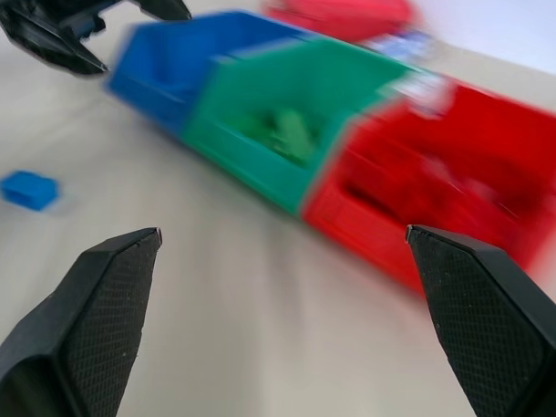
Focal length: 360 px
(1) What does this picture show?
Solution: A gripper's two dark jaws are held over a pale tabletop with a row of coloured bins and a small loose block, all somewhat blurry.
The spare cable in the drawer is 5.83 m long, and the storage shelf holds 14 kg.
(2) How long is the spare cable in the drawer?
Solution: The spare cable is 5.83 m long.
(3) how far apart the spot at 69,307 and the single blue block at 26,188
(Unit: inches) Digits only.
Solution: 9.2
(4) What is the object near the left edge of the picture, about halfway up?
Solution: It is a small blue block.
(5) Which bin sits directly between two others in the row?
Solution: The green bin
